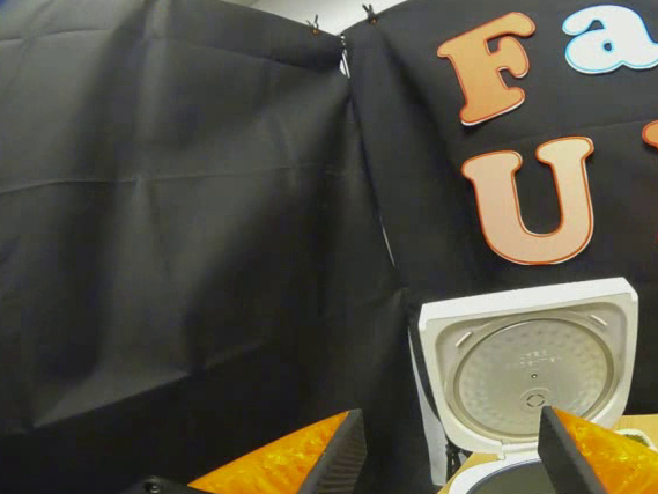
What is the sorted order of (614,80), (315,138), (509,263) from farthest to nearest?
(315,138) → (509,263) → (614,80)

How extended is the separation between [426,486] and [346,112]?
148.6 cm

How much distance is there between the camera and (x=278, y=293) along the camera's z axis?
786mm

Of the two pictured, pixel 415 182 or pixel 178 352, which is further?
pixel 415 182

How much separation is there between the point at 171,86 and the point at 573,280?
1.000 m

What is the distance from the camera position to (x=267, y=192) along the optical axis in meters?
0.821

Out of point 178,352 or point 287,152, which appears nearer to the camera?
point 178,352

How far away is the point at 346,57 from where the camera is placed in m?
1.156

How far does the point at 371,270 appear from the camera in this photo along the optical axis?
3.372 feet

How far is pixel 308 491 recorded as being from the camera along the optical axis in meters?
0.085

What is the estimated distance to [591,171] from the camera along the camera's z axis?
1.993ft

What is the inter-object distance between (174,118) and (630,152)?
93.5 centimetres

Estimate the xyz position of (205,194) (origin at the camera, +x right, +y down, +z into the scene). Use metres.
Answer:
(-0.252, -0.115, 0.704)

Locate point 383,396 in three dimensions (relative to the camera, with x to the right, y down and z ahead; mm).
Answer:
(132, 481, 967)

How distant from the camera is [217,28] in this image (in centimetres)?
78.5

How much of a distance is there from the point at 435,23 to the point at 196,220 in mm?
888

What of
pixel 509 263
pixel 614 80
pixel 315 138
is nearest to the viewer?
pixel 614 80

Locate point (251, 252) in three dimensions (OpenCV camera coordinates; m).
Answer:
(-0.162, 0.012, 0.754)

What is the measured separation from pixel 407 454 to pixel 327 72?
1.414 m

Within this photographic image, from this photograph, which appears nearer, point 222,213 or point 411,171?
point 222,213

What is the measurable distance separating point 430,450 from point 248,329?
2.868 feet

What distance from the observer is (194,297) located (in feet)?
2.101

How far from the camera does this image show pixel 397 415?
0.995 m
